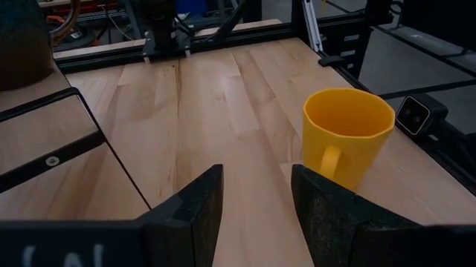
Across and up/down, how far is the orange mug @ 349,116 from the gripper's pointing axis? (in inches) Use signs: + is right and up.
4.8, -0.8
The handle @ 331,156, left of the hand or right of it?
right
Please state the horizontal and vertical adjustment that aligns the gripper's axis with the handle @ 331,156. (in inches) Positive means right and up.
2.9, -1.5
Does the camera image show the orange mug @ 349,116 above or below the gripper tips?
above
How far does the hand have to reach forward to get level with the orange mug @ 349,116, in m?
0.183
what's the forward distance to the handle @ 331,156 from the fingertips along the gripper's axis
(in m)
0.104
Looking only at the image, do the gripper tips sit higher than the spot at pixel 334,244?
yes
